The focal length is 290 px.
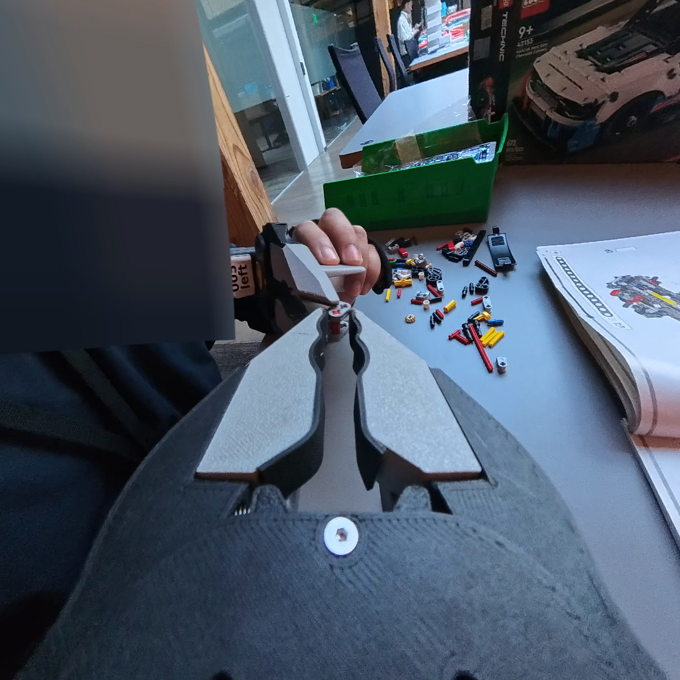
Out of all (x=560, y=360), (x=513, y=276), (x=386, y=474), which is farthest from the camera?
(x=513, y=276)

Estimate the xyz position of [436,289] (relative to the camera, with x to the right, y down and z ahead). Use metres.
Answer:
(0.128, -0.067, 0.379)

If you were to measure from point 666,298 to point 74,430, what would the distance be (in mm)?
504

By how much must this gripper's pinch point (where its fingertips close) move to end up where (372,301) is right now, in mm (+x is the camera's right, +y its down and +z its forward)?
(45, -40, 245)

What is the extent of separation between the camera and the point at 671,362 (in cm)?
19.8

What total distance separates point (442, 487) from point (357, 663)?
33mm

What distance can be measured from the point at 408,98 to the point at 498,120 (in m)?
0.88

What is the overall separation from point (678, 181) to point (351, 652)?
65.2 cm

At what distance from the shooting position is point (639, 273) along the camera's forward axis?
0.960ft

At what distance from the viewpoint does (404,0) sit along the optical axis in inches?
188.10

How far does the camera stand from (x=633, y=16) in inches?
15.11

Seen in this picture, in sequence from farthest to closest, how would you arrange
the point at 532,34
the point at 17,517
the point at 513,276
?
the point at 532,34
the point at 513,276
the point at 17,517

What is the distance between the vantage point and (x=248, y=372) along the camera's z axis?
9.3 cm

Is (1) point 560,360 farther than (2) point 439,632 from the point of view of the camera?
Yes

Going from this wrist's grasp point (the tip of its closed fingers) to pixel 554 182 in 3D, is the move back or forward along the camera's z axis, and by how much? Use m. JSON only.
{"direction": "forward", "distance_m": 0.341}

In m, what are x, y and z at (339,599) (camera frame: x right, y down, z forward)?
(0.000, 0.039, 0.043)

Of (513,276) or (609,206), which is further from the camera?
(609,206)

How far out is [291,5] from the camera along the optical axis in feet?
13.42

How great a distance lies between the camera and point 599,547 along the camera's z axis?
17.0 centimetres

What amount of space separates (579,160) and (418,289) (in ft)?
1.40

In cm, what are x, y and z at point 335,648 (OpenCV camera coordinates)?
(-0.1, 4.2, 3.8)

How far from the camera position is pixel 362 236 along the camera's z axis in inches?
9.54

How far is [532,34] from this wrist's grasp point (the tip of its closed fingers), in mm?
642

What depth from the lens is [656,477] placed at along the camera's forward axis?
0.595 feet

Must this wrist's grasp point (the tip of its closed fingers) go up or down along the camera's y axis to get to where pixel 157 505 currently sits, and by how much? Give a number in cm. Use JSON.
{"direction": "down", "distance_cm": 4.7}

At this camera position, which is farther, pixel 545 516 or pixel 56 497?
pixel 56 497

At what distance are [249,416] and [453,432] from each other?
54 mm
